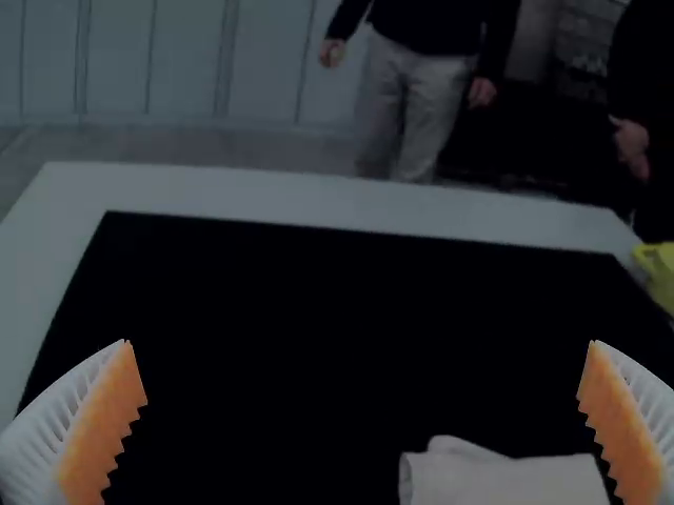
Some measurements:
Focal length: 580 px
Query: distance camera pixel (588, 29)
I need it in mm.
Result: 3756 millimetres
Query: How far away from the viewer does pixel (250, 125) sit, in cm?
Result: 348.3 centimetres
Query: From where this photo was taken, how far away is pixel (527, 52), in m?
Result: 3.906 metres
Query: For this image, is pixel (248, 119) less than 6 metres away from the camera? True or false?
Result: True
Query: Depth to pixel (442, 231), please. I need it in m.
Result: 1.086 metres
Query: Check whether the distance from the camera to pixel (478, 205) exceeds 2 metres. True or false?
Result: False
